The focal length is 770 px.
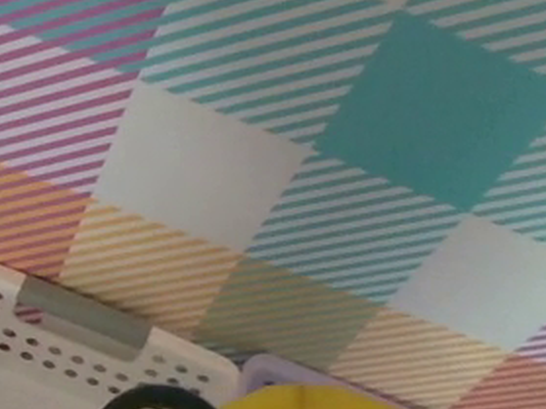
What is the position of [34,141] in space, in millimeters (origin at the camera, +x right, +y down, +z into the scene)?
(-118, -32, 384)

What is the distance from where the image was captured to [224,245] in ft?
1.389

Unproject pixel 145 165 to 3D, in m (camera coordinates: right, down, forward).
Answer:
(-0.063, -0.020, 0.387)

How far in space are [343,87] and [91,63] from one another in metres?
0.114

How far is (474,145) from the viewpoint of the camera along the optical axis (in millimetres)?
353

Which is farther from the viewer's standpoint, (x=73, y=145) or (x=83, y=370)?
(x=83, y=370)

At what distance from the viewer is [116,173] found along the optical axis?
393mm

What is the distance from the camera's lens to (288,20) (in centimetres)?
31.6

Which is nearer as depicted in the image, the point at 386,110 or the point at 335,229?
the point at 386,110

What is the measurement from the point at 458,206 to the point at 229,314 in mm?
159

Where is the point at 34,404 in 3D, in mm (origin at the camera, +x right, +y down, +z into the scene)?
(-148, 123, 494)

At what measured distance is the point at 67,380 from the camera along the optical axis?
1.644 ft

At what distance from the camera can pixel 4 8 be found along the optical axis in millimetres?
328

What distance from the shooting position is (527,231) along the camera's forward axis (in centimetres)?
39.0

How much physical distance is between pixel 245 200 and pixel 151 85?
8.1 centimetres

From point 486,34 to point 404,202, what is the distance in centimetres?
10.4

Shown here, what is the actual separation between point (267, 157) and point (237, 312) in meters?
0.127

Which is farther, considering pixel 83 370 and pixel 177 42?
pixel 83 370

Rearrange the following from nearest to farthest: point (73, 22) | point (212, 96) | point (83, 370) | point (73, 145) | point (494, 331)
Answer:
point (73, 22), point (212, 96), point (73, 145), point (494, 331), point (83, 370)

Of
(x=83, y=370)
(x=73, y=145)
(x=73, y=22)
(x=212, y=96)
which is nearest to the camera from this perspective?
(x=73, y=22)

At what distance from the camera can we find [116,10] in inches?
12.70

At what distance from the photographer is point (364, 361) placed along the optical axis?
48.7 centimetres

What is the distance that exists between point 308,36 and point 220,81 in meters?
0.048
